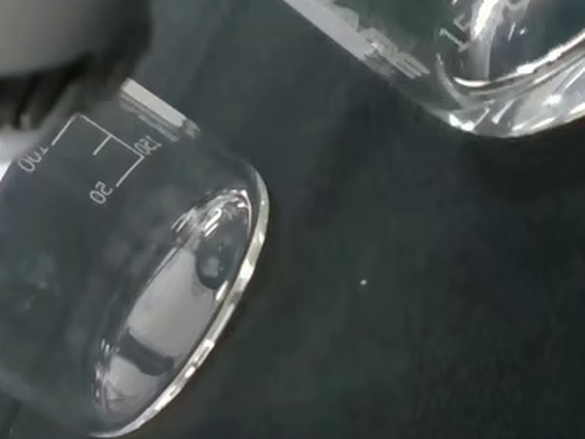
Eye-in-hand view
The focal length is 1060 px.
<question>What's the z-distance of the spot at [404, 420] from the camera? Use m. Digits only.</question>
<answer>0.135</answer>
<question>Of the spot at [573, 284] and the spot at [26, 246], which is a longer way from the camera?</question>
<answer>spot at [26, 246]</answer>
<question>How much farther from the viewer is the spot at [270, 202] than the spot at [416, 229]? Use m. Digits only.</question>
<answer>0.056</answer>
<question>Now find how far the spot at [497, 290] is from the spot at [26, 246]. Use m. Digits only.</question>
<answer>0.115</answer>
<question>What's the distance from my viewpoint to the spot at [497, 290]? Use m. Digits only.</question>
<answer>0.135</answer>
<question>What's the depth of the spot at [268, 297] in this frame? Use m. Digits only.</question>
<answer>0.190</answer>
